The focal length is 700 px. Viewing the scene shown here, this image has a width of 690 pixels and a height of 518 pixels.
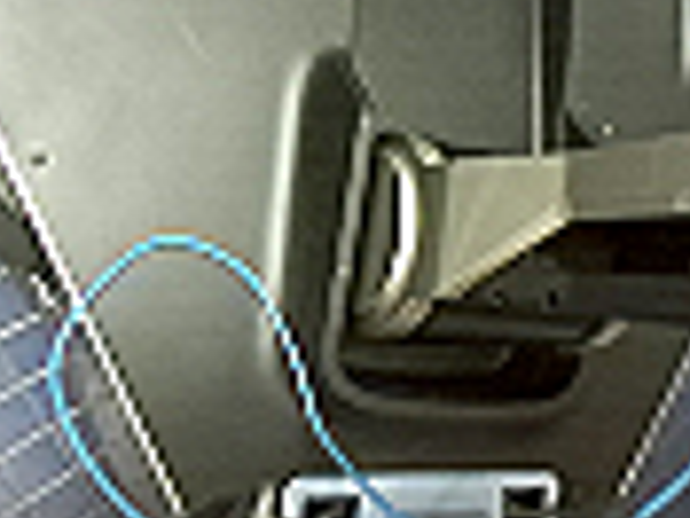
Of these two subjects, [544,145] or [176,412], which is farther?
[544,145]

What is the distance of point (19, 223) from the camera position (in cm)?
40.7

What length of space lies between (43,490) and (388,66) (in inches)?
20.63

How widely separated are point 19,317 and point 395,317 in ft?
1.44

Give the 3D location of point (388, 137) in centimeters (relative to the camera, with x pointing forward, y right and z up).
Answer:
(42.7, 2.7, 7.4)

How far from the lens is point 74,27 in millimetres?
388

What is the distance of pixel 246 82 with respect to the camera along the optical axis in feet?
1.41

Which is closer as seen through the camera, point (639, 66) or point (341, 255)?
point (341, 255)

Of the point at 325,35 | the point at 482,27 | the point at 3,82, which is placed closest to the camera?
the point at 3,82

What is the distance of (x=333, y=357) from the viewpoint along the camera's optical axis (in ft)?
1.36

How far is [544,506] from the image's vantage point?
1.698 feet

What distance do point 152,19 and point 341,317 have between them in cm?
20.6

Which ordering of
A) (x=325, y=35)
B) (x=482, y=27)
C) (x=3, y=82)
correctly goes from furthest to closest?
1. (x=482, y=27)
2. (x=325, y=35)
3. (x=3, y=82)

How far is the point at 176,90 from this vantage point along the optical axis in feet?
1.35

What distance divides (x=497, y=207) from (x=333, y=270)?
12.3 cm

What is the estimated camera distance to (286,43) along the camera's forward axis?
17.37 inches

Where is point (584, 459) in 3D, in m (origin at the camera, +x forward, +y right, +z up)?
(0.541, 0.184, -0.153)

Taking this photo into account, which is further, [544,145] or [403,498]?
[544,145]

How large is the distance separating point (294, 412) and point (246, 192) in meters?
0.14

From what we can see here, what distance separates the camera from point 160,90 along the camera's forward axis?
408 mm

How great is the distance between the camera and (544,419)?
52.1 cm

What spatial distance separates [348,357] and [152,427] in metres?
0.15

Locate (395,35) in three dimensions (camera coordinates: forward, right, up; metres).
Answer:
(0.518, 0.038, 0.166)
